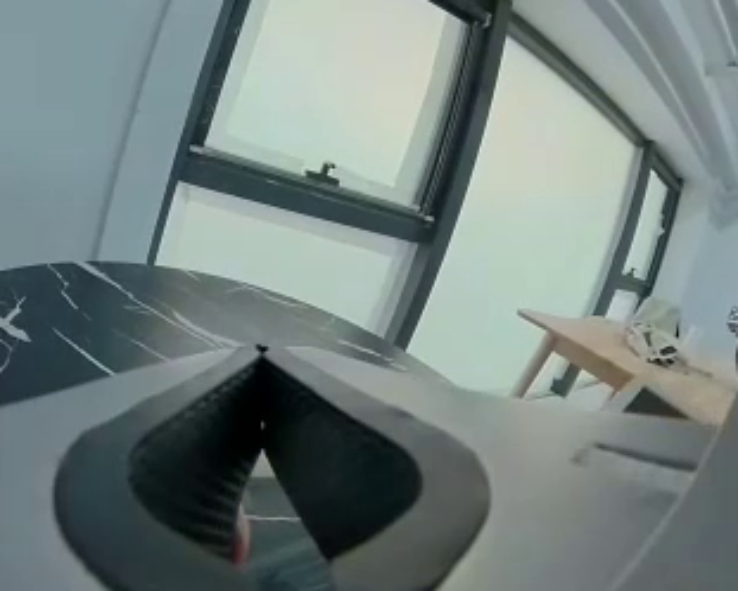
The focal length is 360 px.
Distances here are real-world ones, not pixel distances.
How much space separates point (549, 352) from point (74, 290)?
1.335 metres

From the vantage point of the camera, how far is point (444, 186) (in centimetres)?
123.8

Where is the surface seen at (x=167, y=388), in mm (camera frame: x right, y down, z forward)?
(-47, 26, 82)

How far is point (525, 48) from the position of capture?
126.4 cm

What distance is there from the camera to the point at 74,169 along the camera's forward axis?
1.478ft

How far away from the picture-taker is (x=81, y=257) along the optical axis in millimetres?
525

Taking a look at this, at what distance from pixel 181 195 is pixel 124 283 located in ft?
1.537

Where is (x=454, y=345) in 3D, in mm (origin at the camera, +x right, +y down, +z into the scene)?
(384, 229, 1729)

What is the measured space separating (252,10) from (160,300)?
0.826m

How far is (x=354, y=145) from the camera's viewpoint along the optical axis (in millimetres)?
1095

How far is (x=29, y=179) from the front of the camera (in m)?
0.415

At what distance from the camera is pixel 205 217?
0.933 metres

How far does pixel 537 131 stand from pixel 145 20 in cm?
158.5

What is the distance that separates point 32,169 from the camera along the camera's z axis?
410mm

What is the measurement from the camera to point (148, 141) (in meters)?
0.492

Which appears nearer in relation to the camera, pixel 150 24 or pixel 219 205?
pixel 150 24

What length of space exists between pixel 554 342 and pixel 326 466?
4.287 ft

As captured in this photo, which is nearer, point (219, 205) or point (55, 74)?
point (55, 74)

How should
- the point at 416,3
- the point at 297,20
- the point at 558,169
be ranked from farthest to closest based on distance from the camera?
the point at 558,169, the point at 416,3, the point at 297,20

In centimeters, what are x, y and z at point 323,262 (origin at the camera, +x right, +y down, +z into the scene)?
(-14.6, -10.7, 120.3)

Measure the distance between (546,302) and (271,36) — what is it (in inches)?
74.79

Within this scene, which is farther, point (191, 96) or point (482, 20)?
point (482, 20)

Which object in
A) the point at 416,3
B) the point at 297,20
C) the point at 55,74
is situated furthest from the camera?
the point at 416,3
